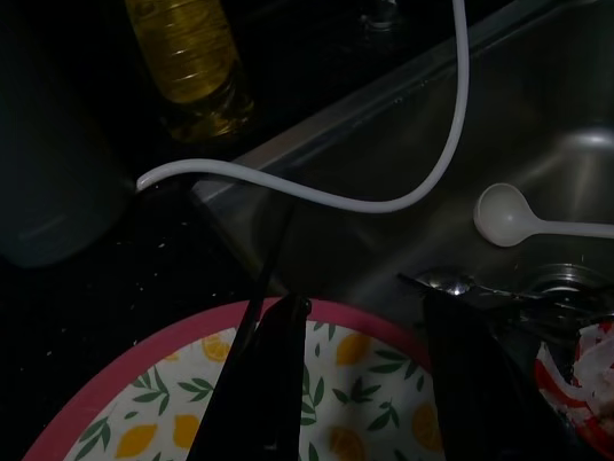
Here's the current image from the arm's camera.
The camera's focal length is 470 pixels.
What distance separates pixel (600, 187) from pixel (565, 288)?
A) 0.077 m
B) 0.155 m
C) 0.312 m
B
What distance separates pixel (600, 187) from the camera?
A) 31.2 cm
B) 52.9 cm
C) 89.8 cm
B
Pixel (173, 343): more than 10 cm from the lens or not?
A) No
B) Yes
B
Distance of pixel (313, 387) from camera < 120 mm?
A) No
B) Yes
A
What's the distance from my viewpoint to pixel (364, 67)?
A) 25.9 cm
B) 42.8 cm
B
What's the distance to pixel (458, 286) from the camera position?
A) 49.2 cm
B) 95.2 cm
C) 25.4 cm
A
